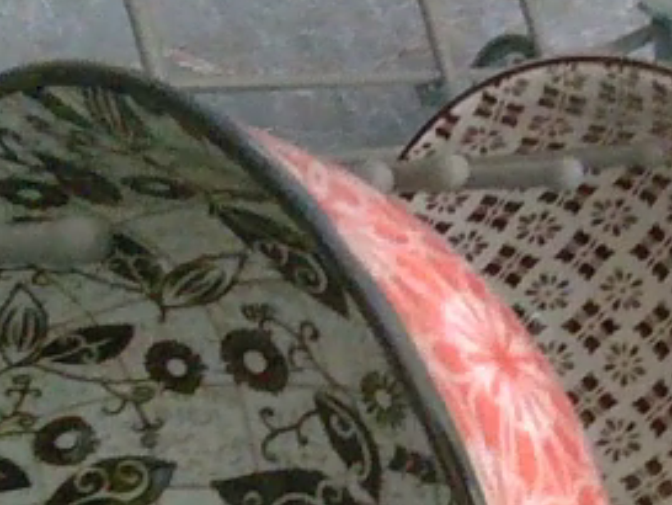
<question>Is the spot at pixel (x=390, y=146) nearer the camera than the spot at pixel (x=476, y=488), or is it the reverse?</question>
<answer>The spot at pixel (x=476, y=488).</answer>
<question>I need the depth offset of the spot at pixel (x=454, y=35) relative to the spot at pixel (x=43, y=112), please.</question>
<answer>0.233 m.</answer>
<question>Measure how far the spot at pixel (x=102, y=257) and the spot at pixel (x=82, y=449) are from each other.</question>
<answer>0.035 m.</answer>
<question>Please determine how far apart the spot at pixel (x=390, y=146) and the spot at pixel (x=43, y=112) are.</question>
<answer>0.202 m.</answer>
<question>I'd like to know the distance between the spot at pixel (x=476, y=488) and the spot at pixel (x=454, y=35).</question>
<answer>0.288 m.</answer>
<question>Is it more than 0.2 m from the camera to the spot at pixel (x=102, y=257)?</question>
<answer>No.</answer>
